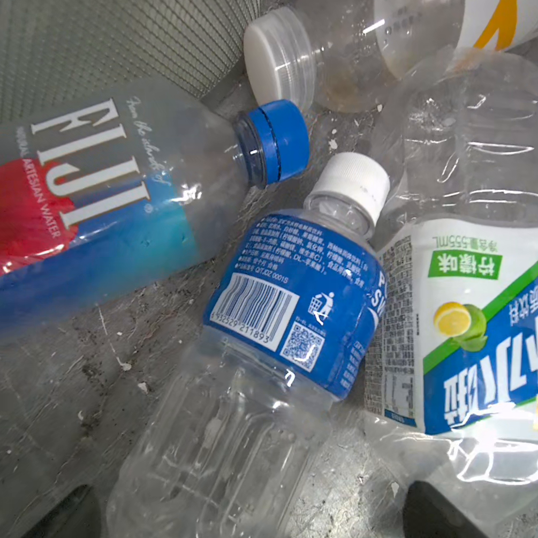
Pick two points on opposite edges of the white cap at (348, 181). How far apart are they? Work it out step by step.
Actual size ≈ 2.8 cm
Edges: (322, 171), (386, 197)
Size in pixels = √((386 − 322)² + (197 − 171)²) = 69 px
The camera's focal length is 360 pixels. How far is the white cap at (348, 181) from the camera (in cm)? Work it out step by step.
Distance from the camera = focal length × actual size ÷ size in pixels = 360 × 2.8 ÷ 69 = 14.6 cm
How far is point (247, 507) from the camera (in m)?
0.115
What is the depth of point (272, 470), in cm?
11.9
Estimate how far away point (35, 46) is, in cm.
12.5
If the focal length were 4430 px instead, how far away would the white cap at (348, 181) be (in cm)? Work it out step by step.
Distance from the camera = focal length × actual size ÷ size in pixels = 4430 × 2.8 ÷ 69 = 179.8 cm
